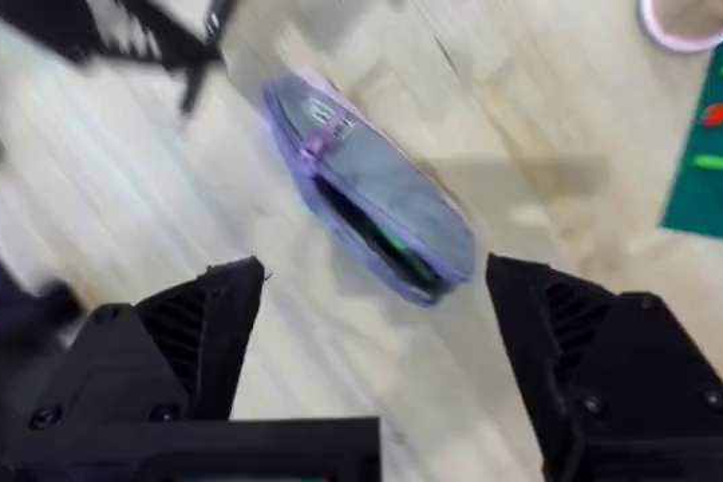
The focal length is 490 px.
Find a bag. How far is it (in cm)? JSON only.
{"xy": [366, 201], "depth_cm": 34.2}
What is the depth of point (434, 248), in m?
0.350
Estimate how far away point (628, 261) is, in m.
0.431
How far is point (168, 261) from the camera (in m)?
0.461
